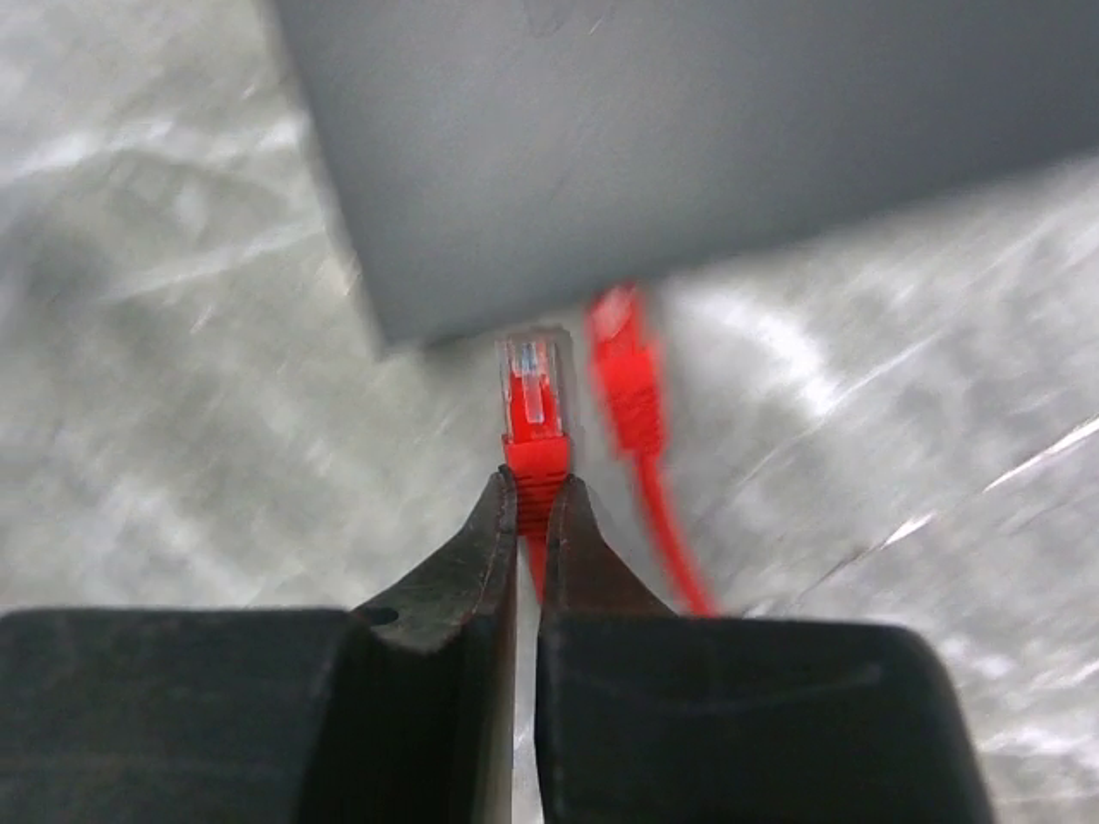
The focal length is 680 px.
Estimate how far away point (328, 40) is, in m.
0.134
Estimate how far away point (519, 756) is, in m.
0.093
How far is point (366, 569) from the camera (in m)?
0.159
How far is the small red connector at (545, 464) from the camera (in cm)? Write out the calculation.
Actual size: about 1.2 cm
Edge pixels: (511, 469), (569, 461)
Apparent size = sqrt((569 - 511)^2 + (469 - 461)^2) = 59 px
Distance = focal length * actual size / apparent size = 680 * 1.2 / 59 = 13.8 cm
